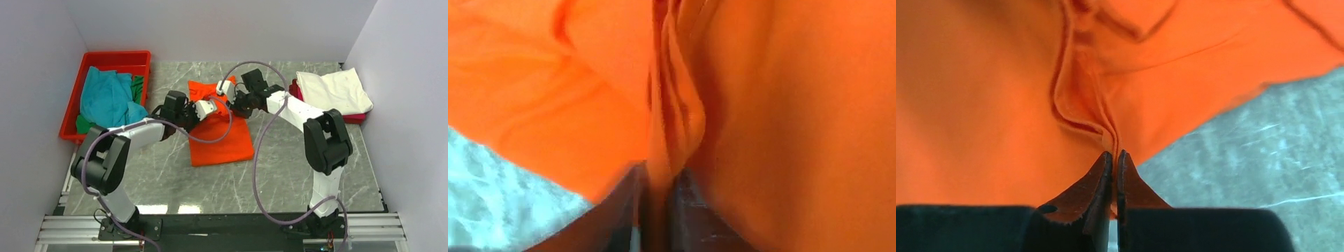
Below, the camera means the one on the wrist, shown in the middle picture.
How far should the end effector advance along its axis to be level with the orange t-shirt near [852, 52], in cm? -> 4.2 cm
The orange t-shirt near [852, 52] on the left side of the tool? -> no
